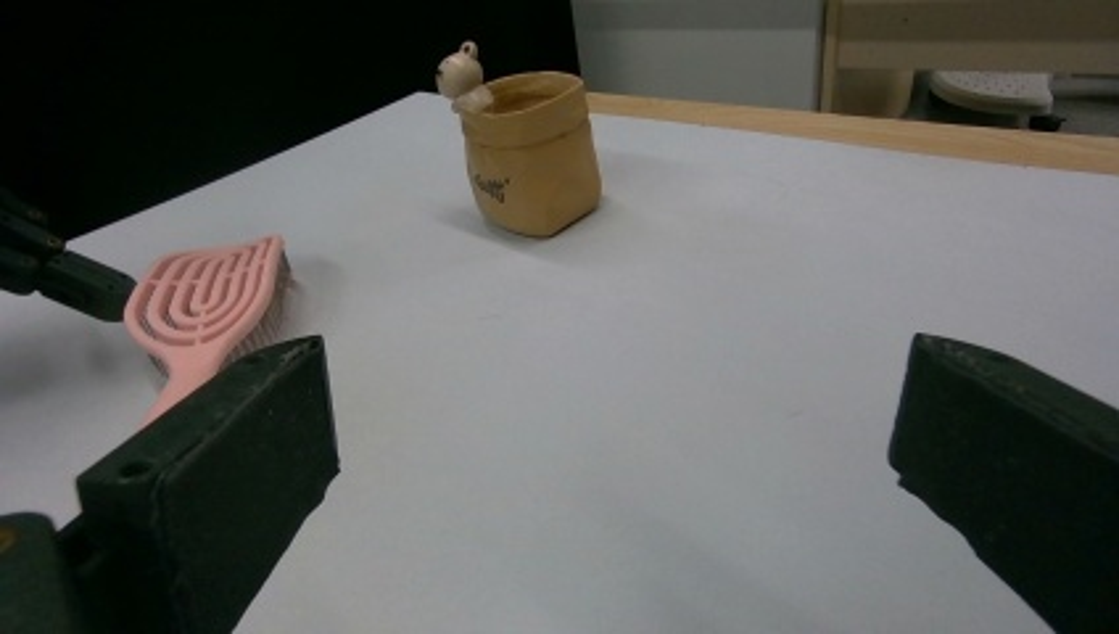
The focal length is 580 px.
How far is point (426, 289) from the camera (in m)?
0.325
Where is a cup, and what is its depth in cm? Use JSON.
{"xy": [534, 151], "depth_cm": 31.2}
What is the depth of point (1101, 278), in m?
0.227
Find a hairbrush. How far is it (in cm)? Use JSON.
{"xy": [207, 299], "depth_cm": 30.0}
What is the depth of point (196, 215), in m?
0.501
